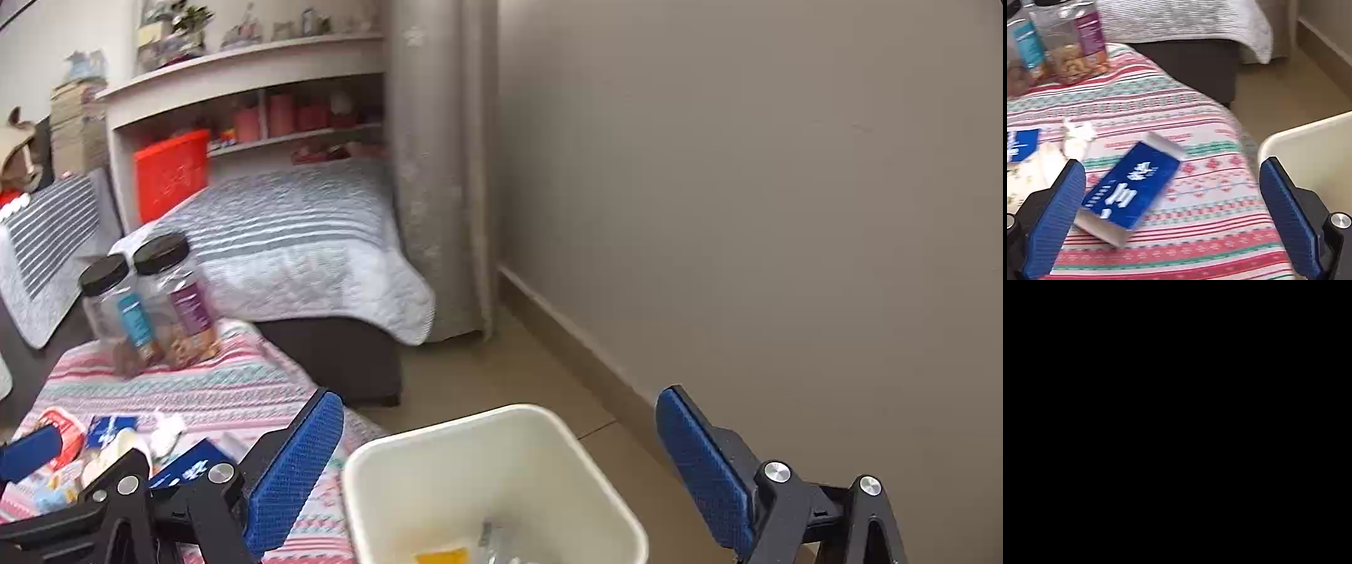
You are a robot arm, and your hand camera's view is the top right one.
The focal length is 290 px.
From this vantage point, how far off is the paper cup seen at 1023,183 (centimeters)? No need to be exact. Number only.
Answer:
26
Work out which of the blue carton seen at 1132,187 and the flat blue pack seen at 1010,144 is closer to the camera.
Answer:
blue carton
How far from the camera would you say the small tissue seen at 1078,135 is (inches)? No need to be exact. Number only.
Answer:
14
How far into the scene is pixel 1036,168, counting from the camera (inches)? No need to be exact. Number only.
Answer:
10
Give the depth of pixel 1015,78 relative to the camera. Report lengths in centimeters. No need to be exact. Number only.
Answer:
41
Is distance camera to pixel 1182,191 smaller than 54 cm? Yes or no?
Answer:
Yes.
